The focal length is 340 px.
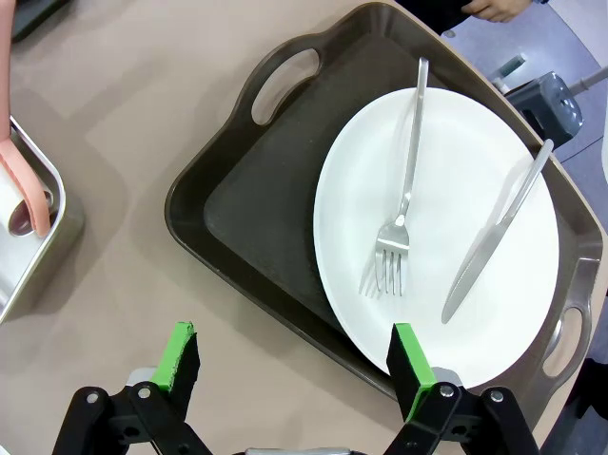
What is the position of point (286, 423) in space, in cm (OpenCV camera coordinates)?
(-1.3, 14.8, 23.1)

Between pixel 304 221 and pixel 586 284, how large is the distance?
0.340m

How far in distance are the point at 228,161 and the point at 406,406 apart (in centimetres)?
20.1

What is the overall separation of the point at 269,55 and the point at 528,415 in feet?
1.425

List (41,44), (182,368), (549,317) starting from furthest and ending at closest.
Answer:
(549,317) > (41,44) > (182,368)

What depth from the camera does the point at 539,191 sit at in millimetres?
286

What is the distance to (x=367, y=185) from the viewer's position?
25.5 cm

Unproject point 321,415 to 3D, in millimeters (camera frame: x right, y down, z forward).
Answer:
(13, 144, 237)

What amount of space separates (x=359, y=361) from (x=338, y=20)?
0.302 m

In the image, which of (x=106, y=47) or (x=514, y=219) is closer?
(x=106, y=47)

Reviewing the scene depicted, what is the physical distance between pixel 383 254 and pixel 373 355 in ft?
0.248

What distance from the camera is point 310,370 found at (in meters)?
0.241

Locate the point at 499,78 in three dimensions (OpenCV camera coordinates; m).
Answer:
(0.956, -0.740, 1.396)

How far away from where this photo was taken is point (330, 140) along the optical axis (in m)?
0.269

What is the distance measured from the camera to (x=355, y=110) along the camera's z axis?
0.909 ft

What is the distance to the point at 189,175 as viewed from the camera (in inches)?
8.71

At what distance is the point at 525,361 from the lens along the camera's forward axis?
28.1 cm

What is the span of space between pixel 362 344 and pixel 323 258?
0.215ft

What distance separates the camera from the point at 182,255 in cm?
23.4

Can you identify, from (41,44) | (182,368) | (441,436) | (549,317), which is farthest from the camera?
(549,317)

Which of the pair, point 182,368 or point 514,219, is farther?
point 514,219

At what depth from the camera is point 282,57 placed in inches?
10.03

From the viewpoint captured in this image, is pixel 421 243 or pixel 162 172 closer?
pixel 162 172
